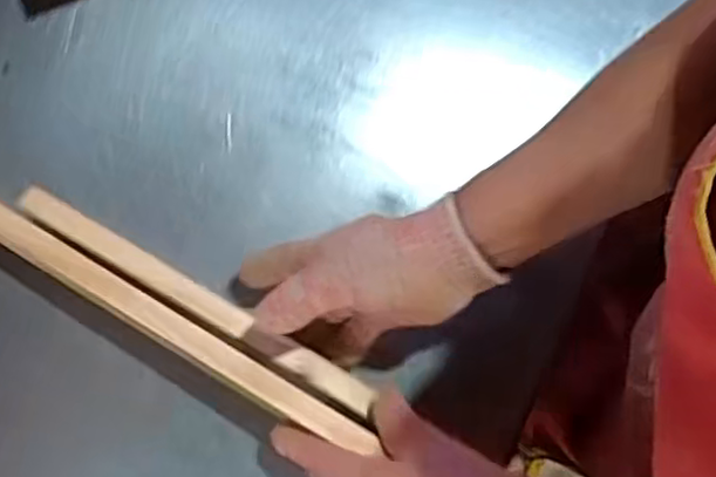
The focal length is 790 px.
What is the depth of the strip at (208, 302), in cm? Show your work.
Opposite edges: (22, 194), (371, 409)
Real size ~ 28.8 cm
Size in the image = sqrt((371 - 22)**2 + (409 - 194)**2) = 410 px
Depth = focal length * real size / size in the image = 790 * 28.8 / 410 = 55.5 cm
